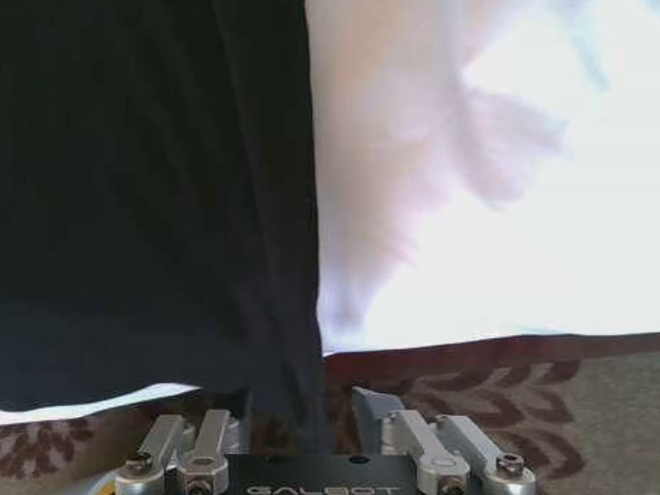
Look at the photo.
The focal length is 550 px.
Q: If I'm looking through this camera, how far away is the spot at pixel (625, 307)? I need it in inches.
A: The camera is 11 inches from the spot at pixel (625, 307).
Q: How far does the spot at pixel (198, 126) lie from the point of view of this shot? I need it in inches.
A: It's 9 inches away.
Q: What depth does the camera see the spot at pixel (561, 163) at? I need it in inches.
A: It's 10 inches away.
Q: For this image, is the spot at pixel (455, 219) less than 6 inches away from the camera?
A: no
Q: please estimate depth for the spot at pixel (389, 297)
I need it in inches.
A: It's roughly 10 inches from the lens.
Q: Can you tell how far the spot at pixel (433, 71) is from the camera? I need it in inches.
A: The camera is 10 inches from the spot at pixel (433, 71).
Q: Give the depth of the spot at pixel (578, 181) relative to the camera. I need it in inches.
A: About 10 inches.
